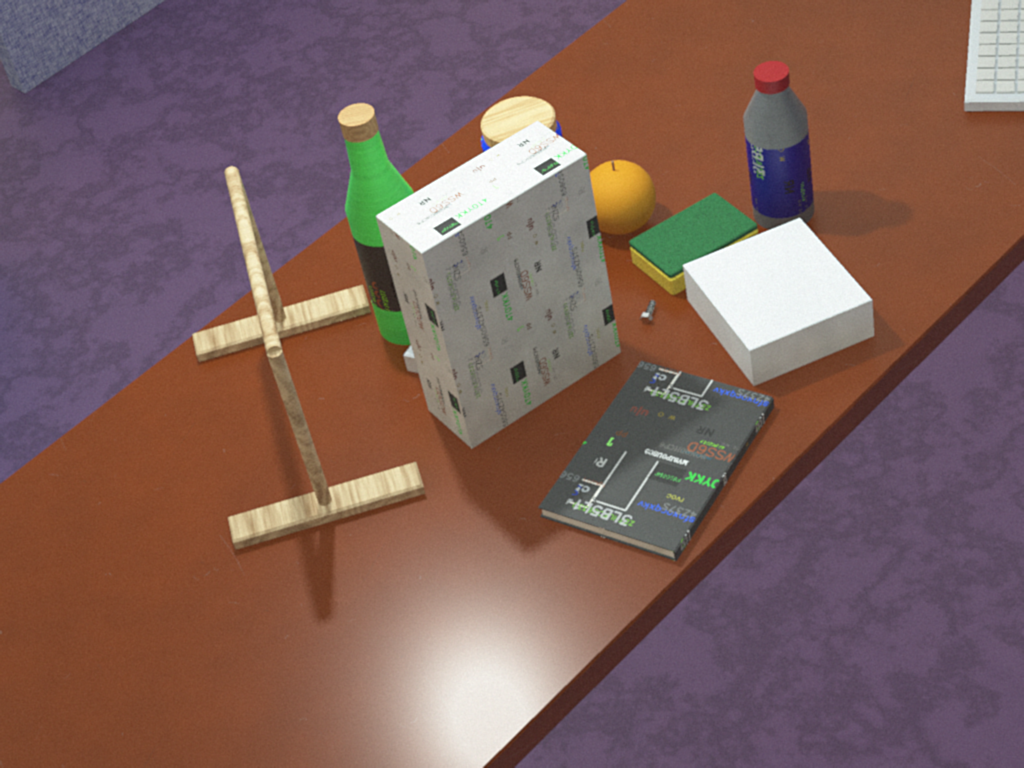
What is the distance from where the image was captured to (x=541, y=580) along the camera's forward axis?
154.6 centimetres

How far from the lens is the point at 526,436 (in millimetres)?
1660

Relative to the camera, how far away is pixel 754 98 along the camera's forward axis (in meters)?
1.720

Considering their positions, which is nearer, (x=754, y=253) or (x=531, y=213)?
(x=531, y=213)

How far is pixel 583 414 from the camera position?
1.667 meters

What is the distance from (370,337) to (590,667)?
1.414 ft

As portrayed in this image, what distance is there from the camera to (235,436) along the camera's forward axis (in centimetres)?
171.7

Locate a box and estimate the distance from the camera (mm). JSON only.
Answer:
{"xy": [502, 282], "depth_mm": 1580}

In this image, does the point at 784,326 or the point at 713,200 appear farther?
the point at 713,200

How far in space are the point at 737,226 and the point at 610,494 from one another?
31.5 cm

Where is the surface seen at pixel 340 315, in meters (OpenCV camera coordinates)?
(-0.154, -0.061, 1.795)

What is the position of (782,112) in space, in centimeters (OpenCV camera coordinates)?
(23.1, -23.2, 171.0)

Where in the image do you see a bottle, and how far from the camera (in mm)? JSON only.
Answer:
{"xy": [778, 150], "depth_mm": 1728}

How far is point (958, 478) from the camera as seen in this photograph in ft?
8.624

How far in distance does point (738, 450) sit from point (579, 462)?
0.128m

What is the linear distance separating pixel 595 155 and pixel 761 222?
7.86 inches

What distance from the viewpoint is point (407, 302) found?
159.8 cm

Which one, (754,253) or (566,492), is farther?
(754,253)

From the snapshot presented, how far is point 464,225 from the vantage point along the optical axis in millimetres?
1525
